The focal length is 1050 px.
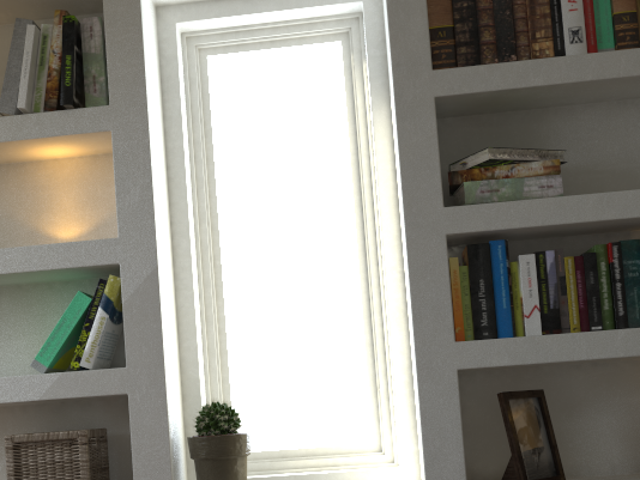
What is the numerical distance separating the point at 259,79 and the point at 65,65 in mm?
589

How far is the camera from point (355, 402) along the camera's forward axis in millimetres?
2843

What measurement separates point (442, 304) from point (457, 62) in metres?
0.59

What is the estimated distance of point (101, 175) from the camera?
2812 mm

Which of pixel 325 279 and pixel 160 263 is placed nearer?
pixel 160 263

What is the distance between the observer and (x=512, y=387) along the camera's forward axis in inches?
105

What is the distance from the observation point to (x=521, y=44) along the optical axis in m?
2.64

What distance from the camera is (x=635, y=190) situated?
2.53 meters

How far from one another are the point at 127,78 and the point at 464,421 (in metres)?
1.20

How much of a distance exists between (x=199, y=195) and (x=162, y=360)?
0.55 meters

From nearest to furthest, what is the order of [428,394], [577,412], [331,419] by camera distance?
1. [428,394]
2. [577,412]
3. [331,419]

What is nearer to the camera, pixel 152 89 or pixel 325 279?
pixel 152 89

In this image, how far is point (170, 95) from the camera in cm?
284

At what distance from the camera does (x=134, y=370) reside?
2523mm

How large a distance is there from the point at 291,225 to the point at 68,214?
61 centimetres

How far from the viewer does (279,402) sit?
2853mm

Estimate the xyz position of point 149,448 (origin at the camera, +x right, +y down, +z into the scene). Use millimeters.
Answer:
(-411, 502, 2491)

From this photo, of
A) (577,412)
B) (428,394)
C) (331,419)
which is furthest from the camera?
(331,419)

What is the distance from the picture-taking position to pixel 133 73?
104 inches

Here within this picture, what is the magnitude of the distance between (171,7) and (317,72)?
434 mm

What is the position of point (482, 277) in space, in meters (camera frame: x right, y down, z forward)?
(0.39, 0.09, 2.55)

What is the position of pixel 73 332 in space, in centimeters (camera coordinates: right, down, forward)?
(-62, 23, 261)
